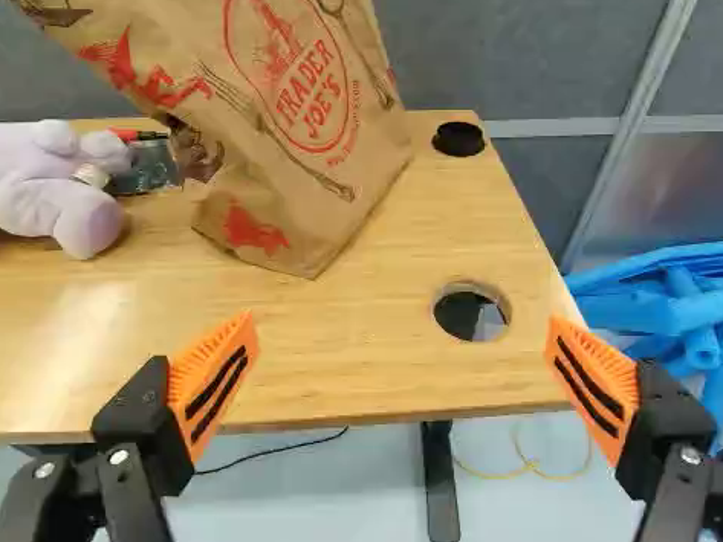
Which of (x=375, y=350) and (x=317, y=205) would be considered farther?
(x=317, y=205)

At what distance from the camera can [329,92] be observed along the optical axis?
0.436 metres

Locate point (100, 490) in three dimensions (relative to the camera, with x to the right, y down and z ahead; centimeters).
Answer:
(-7.2, 6.1, 11.1)

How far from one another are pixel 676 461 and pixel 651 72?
92.9 cm

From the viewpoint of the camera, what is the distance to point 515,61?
680 mm

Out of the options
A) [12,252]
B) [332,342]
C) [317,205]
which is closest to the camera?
[332,342]

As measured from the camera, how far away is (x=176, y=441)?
127 mm

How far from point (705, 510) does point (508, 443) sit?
94.1 centimetres

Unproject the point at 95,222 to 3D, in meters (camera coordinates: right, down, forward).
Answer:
(-0.298, -0.057, 0.440)

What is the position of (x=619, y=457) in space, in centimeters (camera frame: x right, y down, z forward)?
(8.5, 6.2, 11.5)

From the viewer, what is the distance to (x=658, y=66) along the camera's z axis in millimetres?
682

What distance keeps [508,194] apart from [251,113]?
13.83 inches

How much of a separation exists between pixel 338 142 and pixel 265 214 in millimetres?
154

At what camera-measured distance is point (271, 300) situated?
0.390 meters

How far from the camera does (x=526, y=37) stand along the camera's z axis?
66.2cm

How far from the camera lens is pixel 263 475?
0.908 meters

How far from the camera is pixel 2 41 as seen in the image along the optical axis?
677 mm

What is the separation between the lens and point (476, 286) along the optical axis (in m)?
0.389

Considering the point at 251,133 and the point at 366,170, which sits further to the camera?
the point at 366,170

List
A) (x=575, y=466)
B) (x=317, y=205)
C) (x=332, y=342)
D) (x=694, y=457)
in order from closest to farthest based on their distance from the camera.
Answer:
(x=694, y=457), (x=332, y=342), (x=317, y=205), (x=575, y=466)

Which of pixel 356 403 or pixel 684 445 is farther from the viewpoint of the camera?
pixel 356 403

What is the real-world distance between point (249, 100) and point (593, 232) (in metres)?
1.019

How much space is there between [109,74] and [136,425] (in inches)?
10.07
